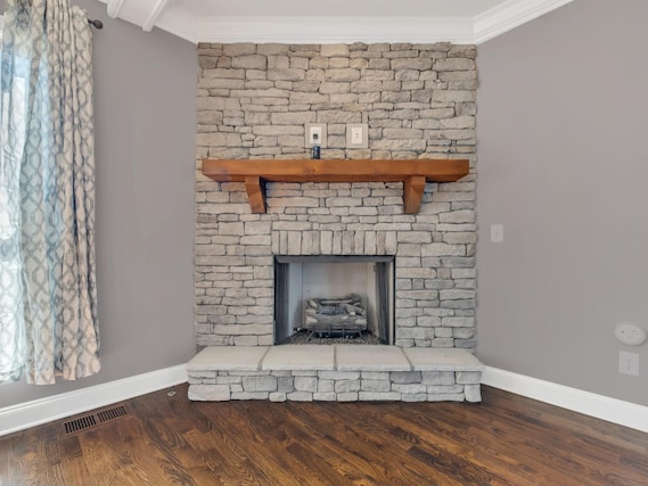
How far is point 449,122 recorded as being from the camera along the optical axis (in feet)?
7.23

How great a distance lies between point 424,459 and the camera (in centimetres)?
140

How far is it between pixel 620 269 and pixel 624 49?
1230 mm

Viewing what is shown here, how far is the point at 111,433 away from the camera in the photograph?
165cm

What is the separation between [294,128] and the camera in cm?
224

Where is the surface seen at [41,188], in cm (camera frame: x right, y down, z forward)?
(-146, -28, 164)

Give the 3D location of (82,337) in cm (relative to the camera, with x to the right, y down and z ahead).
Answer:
(-134, 53, 175)

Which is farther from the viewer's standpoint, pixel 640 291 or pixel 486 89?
pixel 486 89

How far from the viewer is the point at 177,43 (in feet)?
7.20

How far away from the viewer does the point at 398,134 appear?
2.23 meters

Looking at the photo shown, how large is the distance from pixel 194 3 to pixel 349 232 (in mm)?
1853

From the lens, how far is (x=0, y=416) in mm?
1633

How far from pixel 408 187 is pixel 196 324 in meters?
1.80

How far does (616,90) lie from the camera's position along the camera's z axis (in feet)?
5.54

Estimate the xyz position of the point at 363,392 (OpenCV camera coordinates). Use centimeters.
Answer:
(25, 94, 193)

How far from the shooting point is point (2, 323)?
1.59m

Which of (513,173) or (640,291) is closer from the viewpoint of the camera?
(640,291)

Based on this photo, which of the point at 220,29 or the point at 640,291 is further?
the point at 220,29

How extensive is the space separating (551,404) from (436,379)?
0.71 meters

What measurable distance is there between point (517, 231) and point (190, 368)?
7.51 ft

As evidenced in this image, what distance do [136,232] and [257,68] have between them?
1.43 meters
